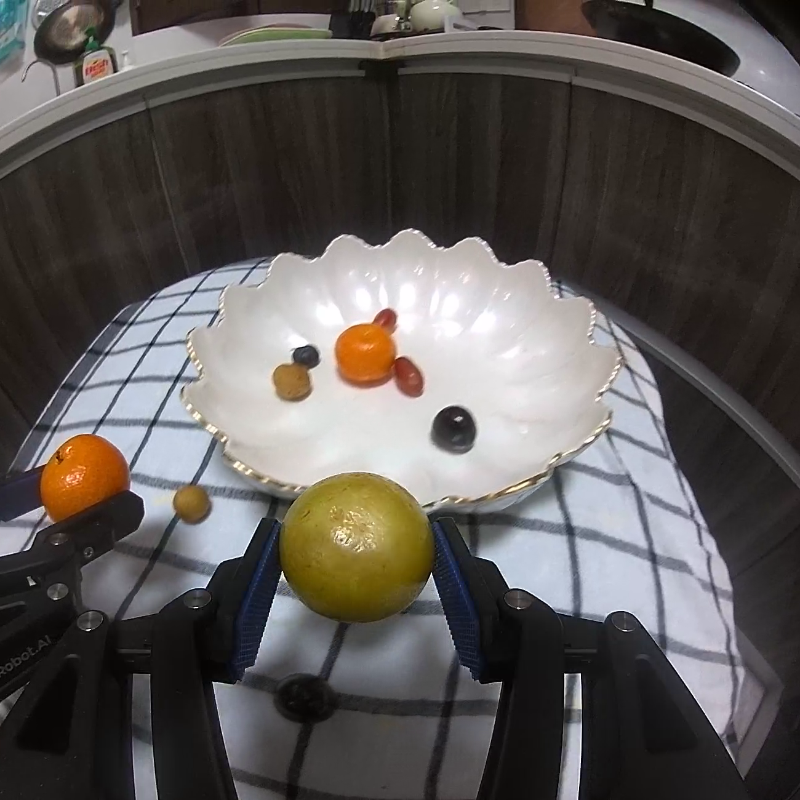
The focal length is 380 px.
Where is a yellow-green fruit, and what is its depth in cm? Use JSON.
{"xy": [356, 543], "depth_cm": 9.2}
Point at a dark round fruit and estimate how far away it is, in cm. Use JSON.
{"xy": [455, 431], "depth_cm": 22.3}
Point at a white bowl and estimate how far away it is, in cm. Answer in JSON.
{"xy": [496, 345], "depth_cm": 29.6}
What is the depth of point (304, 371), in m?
0.269
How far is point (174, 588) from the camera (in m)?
0.188
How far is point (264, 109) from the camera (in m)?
0.448
